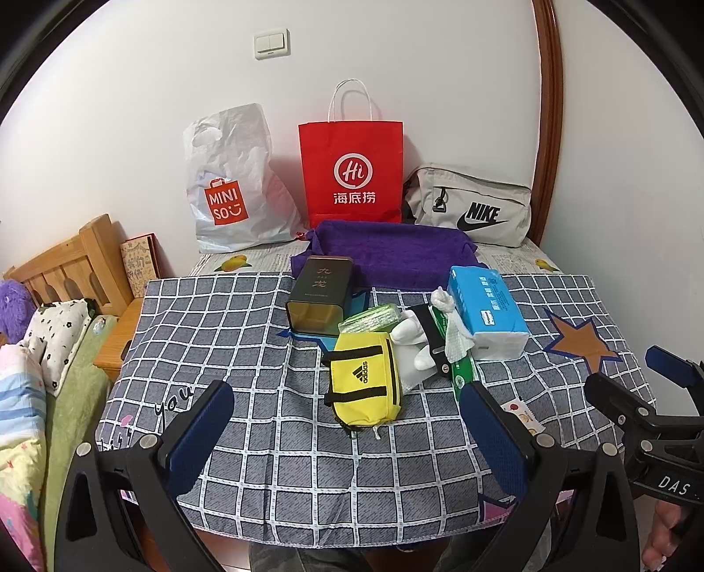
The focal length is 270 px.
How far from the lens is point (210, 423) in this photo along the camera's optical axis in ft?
0.27

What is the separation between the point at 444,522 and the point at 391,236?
0.56 m

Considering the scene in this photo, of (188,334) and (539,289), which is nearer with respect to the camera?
(188,334)

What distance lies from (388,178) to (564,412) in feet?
1.84

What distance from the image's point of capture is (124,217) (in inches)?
26.02

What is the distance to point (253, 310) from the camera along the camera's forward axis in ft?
1.39

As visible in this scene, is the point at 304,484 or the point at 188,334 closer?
the point at 304,484

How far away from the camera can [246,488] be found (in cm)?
21.7

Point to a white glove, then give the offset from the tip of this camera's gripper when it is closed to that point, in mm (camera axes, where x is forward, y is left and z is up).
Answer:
(410,333), offset (166, -71, 4)

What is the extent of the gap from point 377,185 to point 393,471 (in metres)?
0.56

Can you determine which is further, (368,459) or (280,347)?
(280,347)

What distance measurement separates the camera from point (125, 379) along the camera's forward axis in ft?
0.99

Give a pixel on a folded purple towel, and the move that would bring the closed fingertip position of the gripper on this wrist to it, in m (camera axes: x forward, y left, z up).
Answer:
[386,251], offset (0.432, -0.083, 0.150)

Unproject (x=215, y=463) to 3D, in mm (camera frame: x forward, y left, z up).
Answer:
(235, 146, -174)

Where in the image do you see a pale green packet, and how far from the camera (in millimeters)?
[370,320], 321 millimeters

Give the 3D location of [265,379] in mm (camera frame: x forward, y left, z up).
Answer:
(317, 101, -92)

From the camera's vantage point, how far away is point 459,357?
0.970 ft

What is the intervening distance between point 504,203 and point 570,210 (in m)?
0.27

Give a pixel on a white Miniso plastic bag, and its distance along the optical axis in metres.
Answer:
(229, 176), 0.457 metres

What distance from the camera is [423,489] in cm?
21.2

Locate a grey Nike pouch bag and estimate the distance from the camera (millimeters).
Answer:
(472, 211), 568 millimeters

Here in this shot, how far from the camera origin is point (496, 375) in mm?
311

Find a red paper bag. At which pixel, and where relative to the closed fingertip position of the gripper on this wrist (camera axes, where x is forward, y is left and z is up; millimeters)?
(350, 171), offset (419, -7, 333)
